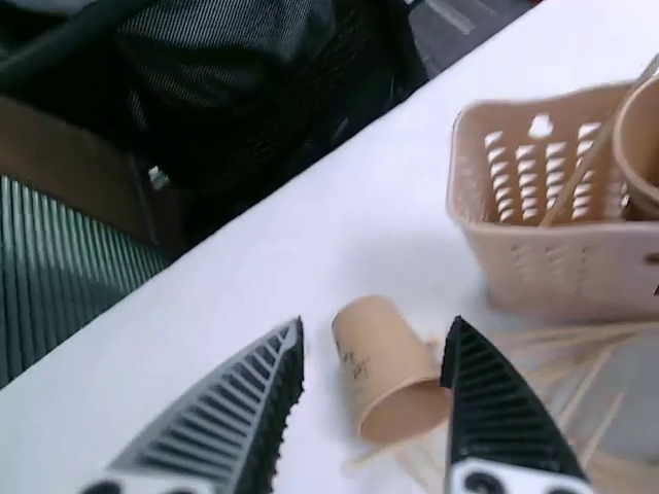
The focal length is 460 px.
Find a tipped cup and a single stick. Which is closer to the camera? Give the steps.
Tipped cup: at (386, 372), depth ≈ 28.7 cm
Single stick: at (582, 170), depth ≈ 24.3 cm
Depths: 24.3 < 28.7
Answer: single stick
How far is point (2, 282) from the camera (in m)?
0.80
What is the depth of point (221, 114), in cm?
66.9
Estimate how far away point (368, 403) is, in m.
0.28
